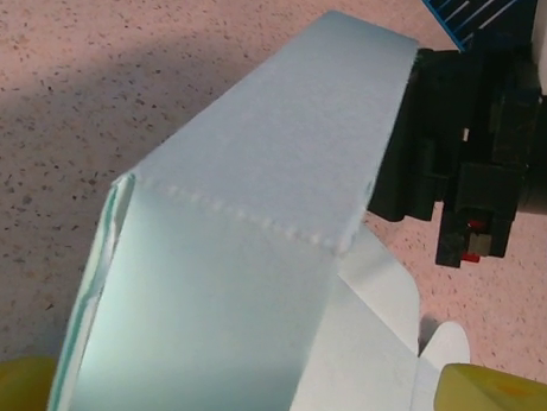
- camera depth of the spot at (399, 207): 0.194 m
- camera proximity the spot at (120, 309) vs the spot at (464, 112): the spot at (120, 309)
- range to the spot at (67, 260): 0.174 m
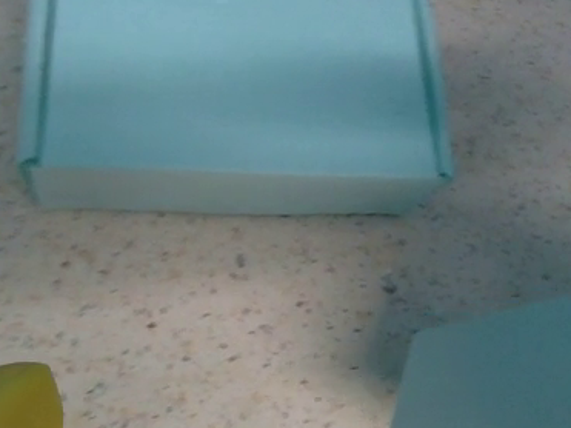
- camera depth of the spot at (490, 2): 0.316 m
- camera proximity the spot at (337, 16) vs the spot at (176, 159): the spot at (176, 159)
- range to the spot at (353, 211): 0.257 m
